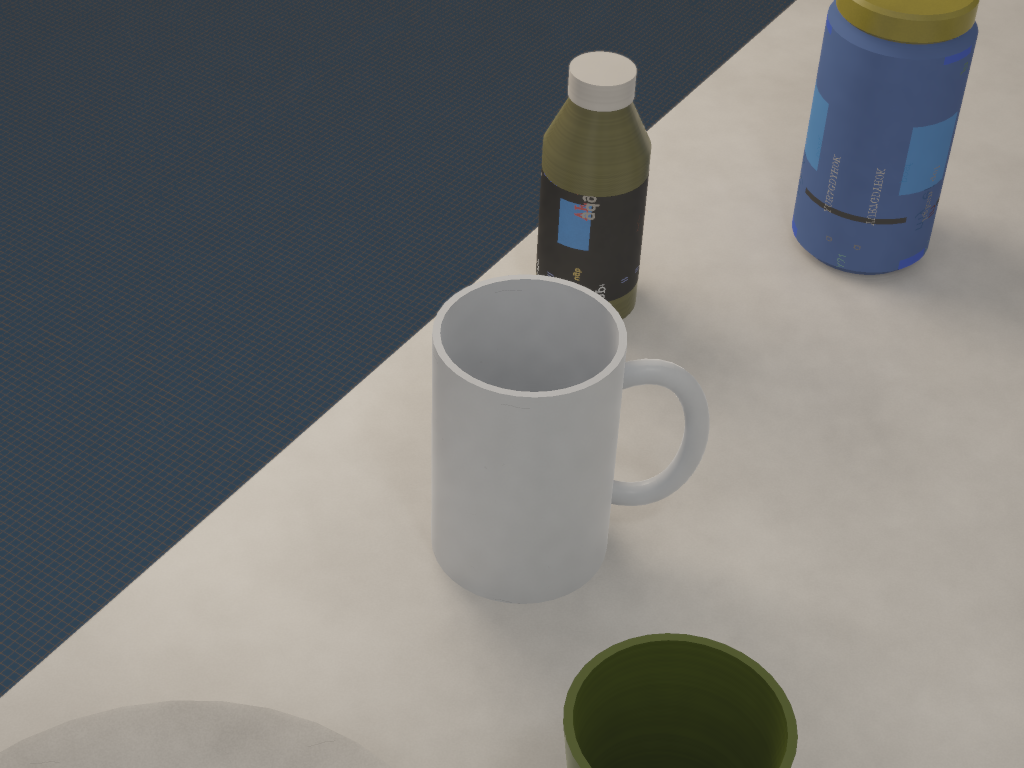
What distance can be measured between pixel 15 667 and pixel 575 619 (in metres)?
1.255

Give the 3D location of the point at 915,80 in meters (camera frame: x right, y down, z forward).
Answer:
(0.185, -0.139, 0.795)

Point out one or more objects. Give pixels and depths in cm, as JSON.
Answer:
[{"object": "mug", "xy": [537, 448], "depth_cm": 64.3}]

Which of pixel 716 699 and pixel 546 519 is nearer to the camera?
pixel 716 699

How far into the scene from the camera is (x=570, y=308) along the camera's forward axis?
0.684m

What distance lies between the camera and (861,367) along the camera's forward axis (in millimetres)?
819

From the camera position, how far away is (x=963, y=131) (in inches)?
38.64

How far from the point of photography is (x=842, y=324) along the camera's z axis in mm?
843

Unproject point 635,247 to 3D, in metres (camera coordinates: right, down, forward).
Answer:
(0.058, -0.064, 0.817)

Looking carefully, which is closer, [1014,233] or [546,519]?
[546,519]

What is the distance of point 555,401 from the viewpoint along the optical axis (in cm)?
62.9

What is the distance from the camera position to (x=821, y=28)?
1.066 metres

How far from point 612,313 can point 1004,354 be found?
10.14 inches

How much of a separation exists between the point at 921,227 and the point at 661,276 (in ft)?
0.428

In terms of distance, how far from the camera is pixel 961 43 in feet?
2.609

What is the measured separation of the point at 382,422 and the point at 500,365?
93 mm

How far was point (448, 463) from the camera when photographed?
66.8cm

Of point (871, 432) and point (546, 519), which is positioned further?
point (871, 432)
